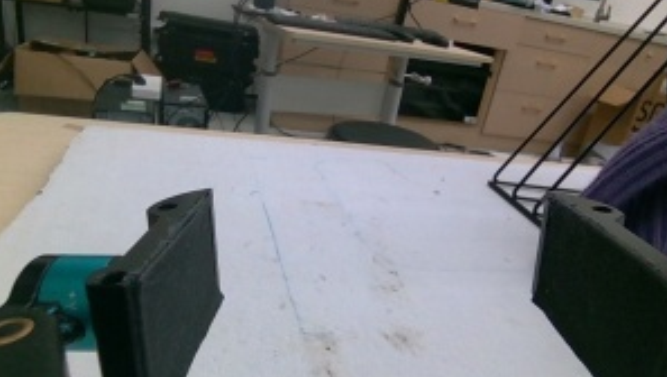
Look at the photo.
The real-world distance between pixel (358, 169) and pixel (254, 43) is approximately 247 cm.
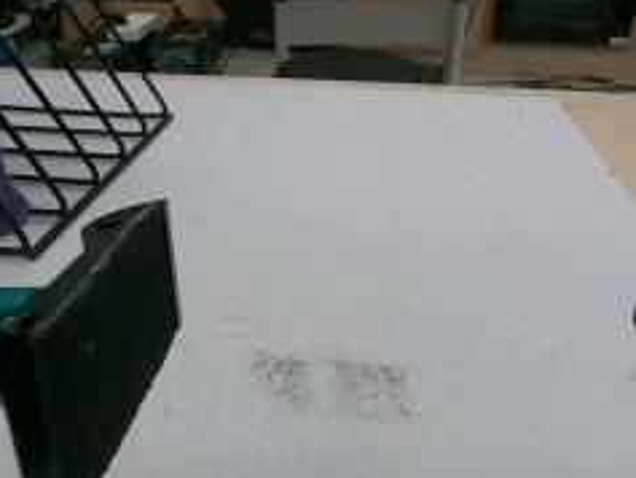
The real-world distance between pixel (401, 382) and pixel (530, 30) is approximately 272 cm.
